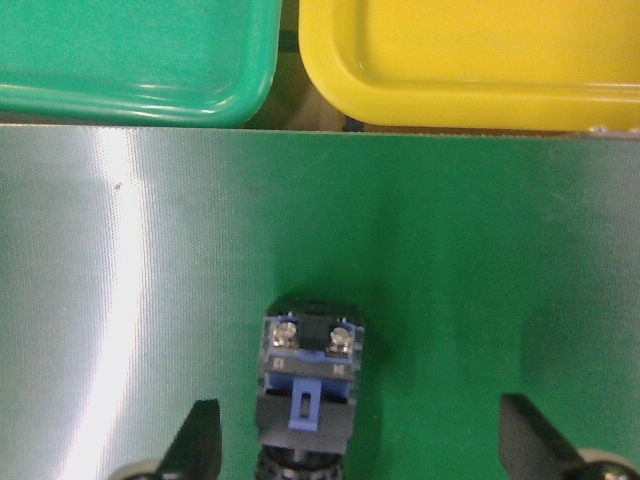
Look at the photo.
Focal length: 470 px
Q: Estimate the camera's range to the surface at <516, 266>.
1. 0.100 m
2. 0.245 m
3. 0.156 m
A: 3
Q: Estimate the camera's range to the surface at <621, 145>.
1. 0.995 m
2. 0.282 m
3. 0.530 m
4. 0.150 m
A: 4
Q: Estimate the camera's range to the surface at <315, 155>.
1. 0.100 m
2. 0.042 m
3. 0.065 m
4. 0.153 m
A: 4
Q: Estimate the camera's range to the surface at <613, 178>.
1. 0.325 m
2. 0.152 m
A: 2
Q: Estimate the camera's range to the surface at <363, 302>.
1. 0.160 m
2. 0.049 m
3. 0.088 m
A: 1
